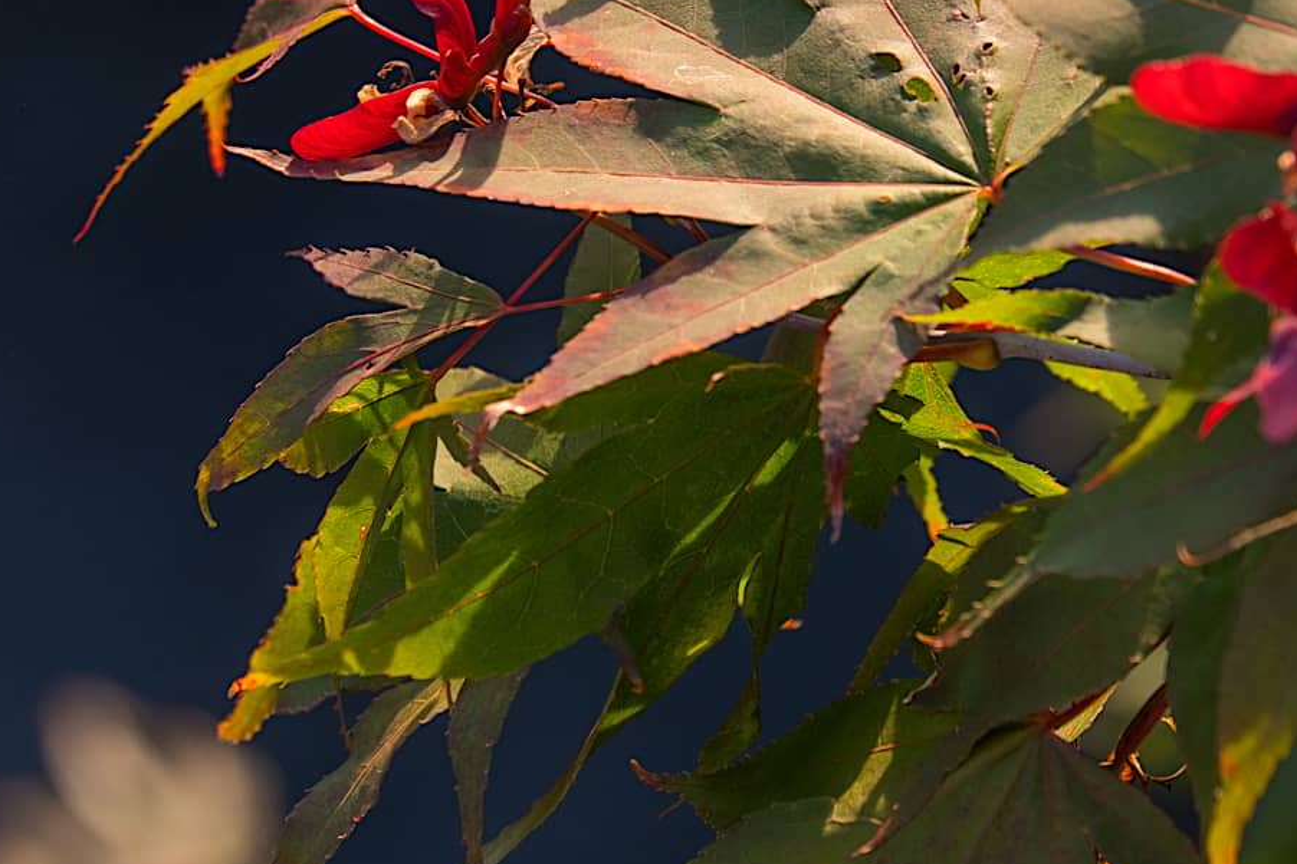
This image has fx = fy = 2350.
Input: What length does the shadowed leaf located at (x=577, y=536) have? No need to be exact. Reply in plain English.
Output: I make the shadowed leaf located at (x=577, y=536) about 6 cm.
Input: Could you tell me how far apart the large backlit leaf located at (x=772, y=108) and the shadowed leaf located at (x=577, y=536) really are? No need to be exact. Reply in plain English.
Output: approx 4 cm
